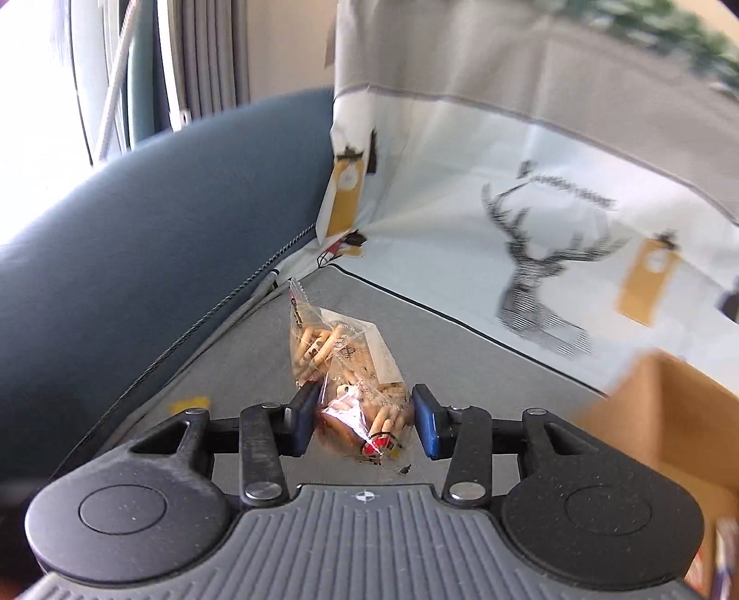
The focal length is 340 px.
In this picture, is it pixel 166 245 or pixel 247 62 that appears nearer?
pixel 166 245

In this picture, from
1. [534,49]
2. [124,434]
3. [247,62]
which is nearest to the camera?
[124,434]

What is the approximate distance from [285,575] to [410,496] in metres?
0.027

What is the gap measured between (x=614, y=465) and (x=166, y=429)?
0.350ft

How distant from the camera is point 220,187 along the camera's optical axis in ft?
0.789

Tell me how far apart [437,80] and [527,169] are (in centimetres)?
16.1

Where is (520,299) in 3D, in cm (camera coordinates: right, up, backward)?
(16.8, 0.9, -35.1)

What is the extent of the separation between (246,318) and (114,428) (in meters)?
0.162

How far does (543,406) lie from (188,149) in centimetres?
34.9

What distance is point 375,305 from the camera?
336 millimetres

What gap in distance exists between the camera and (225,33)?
1.772ft

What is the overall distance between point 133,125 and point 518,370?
737 millimetres

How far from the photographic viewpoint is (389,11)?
0.320 m

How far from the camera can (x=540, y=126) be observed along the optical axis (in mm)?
342

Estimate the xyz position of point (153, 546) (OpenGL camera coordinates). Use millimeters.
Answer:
(-33, -37, -36)

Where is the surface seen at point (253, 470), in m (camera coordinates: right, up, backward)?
(-0.023, -0.033, -0.063)

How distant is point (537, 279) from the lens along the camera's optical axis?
1.225 feet

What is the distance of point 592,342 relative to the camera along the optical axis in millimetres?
309

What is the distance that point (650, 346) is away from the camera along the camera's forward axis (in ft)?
0.998

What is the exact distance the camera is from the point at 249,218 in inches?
10.82

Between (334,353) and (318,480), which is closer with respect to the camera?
(334,353)

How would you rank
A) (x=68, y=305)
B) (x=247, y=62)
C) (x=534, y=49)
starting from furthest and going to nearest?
1. (x=247, y=62)
2. (x=534, y=49)
3. (x=68, y=305)
